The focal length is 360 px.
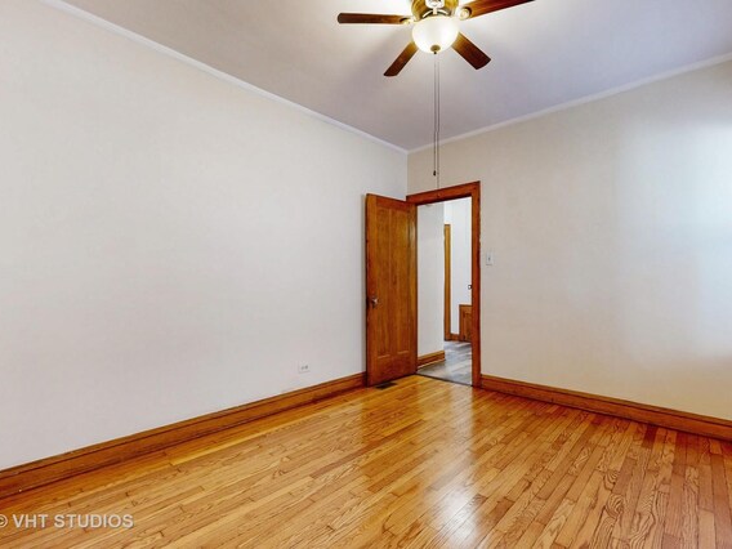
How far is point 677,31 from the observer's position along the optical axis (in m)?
2.40

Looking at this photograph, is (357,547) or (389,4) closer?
(357,547)

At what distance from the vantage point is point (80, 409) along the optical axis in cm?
221

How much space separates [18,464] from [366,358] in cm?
283

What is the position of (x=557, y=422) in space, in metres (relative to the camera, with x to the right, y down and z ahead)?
(1.58, 1.22, 3.01)

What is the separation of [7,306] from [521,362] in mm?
4017

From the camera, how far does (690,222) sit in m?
2.83

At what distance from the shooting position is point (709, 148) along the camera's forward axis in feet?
9.05

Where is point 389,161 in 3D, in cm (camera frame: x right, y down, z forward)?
(29, -138, 443)

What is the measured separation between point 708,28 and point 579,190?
4.28ft

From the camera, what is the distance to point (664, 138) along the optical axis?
294 cm

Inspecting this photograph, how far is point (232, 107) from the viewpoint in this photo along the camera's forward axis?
294 centimetres

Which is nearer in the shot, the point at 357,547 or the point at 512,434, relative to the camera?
the point at 357,547

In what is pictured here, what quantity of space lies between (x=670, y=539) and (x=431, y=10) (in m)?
2.77

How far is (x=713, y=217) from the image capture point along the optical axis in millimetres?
2740

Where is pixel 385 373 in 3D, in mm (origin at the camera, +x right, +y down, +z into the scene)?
(228, 1135, 4175)

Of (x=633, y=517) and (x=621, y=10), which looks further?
(x=621, y=10)

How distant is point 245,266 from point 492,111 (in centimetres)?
276

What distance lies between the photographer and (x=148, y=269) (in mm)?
2487

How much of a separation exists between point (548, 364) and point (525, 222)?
4.65 feet

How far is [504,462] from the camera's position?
2.34 meters

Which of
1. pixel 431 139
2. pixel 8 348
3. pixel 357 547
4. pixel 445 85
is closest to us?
pixel 357 547

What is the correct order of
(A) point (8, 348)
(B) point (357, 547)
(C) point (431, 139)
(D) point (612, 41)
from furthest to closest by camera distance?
1. (C) point (431, 139)
2. (D) point (612, 41)
3. (A) point (8, 348)
4. (B) point (357, 547)
